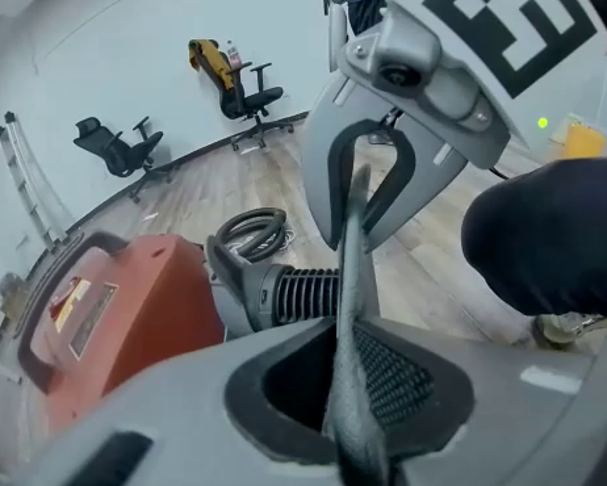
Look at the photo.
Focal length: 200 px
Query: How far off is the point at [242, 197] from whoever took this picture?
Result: Maybe 1147 millimetres.
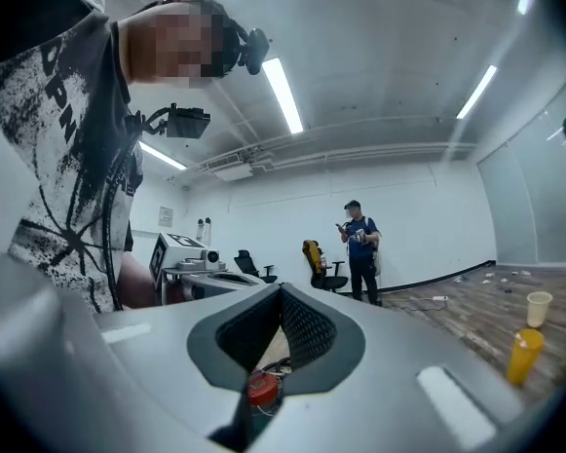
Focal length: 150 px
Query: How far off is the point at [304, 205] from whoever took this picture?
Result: Maybe 3303 millimetres.
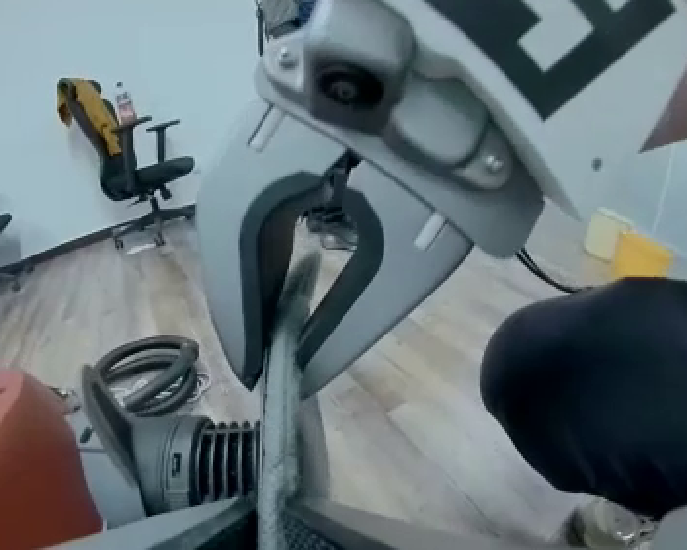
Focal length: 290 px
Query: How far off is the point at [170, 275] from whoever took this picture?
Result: Maybe 1220 millimetres.
